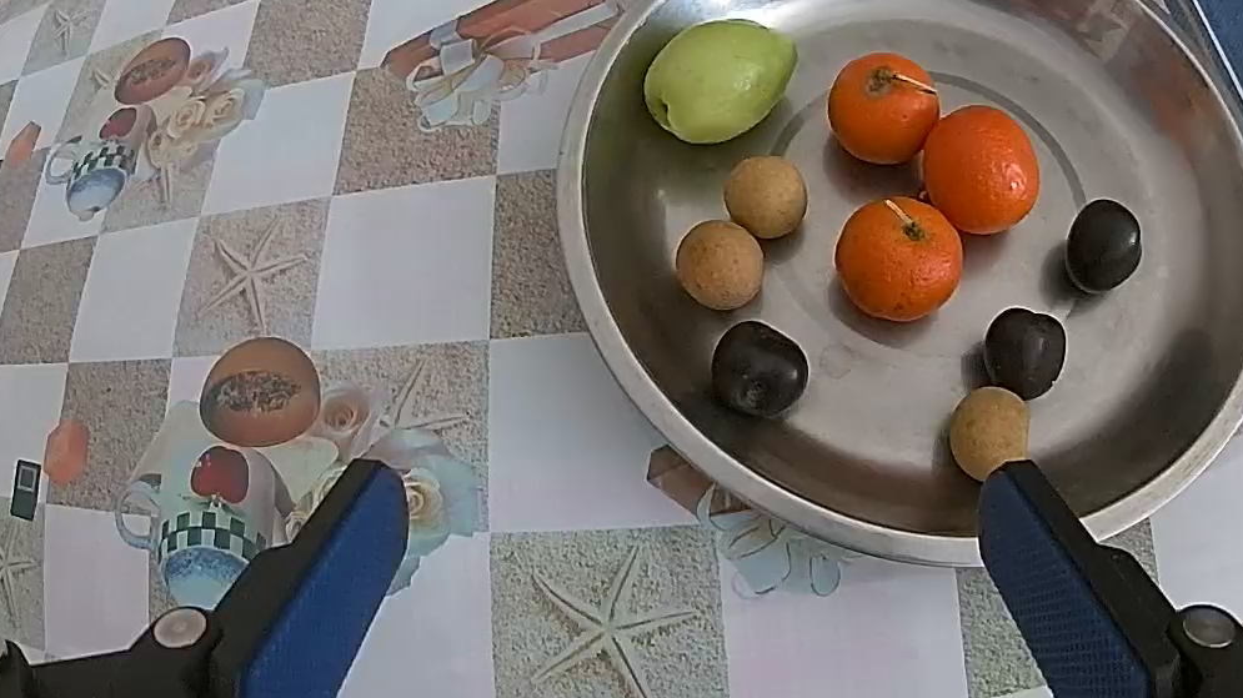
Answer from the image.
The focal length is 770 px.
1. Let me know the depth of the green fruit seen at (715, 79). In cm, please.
About 23.8 cm
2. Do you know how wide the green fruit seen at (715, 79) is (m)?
About 0.041 m
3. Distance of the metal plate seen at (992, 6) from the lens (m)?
About 0.275 m
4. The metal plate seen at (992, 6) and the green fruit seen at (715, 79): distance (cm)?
About 12.5 cm
